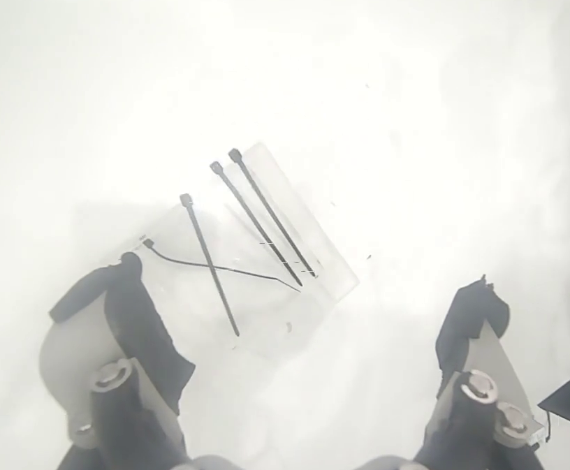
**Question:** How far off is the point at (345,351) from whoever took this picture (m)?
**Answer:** 0.222 m

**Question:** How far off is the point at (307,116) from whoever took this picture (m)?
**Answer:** 0.210 m

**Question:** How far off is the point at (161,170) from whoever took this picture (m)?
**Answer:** 0.188 m

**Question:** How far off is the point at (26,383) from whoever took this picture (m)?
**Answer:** 0.171 m

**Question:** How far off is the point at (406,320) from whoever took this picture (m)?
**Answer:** 0.236 m

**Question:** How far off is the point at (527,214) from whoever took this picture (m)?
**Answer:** 0.263 m

